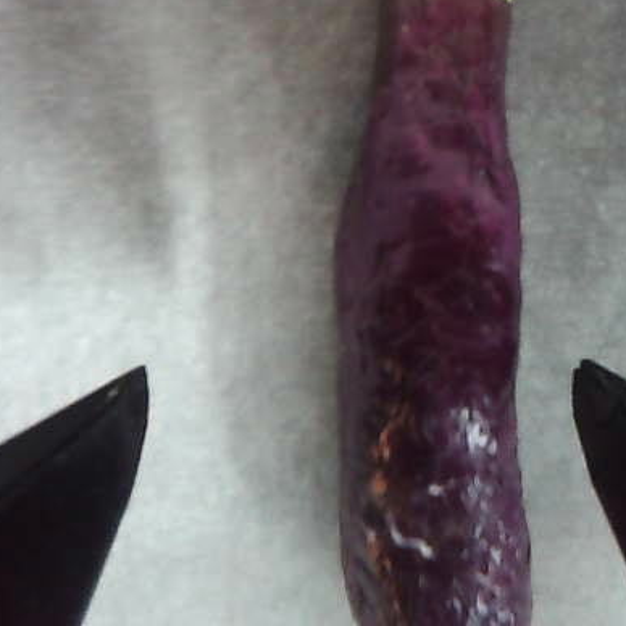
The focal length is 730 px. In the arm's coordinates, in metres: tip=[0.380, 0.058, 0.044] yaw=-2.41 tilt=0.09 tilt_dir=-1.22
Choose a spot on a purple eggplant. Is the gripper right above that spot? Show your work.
Purple eggplant: pixel (434, 336)
Where the gripper would land: (361, 388)
Gap right in the image ~ 0.011 m
Gap up in the image ~ 0.013 m
Image right, in the arm's axes = (cos(yaw), sin(yaw)) = (cos(-2.41), sin(-2.41)) = (-0.744, -0.668)
Image up, in the arm's axes = (-sin(yaw), cos(yaw)) = (0.668, -0.744)
Move = gap right * image right + gap up * image up = 0.011 * (-0.744, -0.668) + 0.013 * (0.668, -0.744) = (0.001, -0.017) m
New position = tip + move = (0.380, 0.058) + (0.001, -0.017) = (0.381, 0.041) m
Length of the move = sqrt(0.001**2 + (-0.017)**2) = 0.017 m
Lined up (within 0.02 m)? 0.017 < 0.02, so yes
